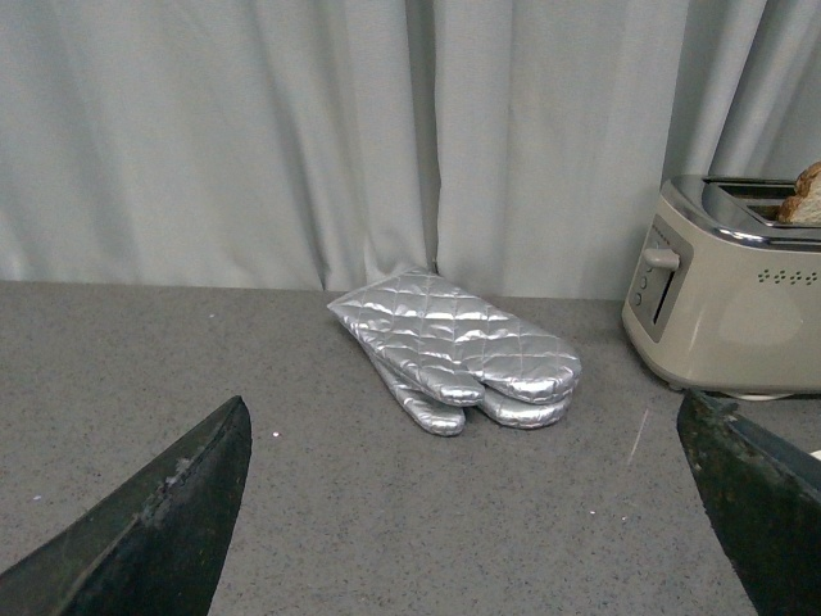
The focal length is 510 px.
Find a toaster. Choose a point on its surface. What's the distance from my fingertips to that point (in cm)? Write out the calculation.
Where the fingertips would meet: at (462, 408), depth ≈ 10.2 cm
Toaster: at (722, 308), depth ≈ 47.0 cm
Ahead = object depth - fingertip depth = 47.0 - 10.2 = 36.8 cm
Right of the fingertips ≈ 27.9 cm
Down from the fingertips ≈ -2.5 cm
Straight-line distance = √(ahead² + right² + down²) = √(36.8² + 27.9² + (-2.5)²) = 46.2 cm
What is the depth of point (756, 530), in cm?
7.9
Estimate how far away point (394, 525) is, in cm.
39.5
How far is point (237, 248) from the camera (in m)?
0.664
